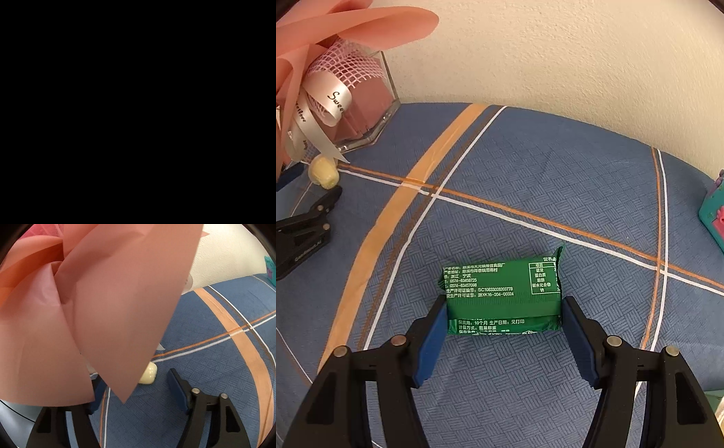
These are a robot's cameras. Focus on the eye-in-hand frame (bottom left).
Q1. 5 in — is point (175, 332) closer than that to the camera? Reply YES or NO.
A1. NO

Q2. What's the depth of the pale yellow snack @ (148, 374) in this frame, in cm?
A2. ~12.9 cm

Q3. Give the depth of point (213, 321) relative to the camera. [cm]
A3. ~13.6 cm

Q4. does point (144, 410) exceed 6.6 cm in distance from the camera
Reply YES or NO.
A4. YES

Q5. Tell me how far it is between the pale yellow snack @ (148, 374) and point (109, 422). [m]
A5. ~0.097 m

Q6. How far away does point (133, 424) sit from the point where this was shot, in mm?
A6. ~106 mm

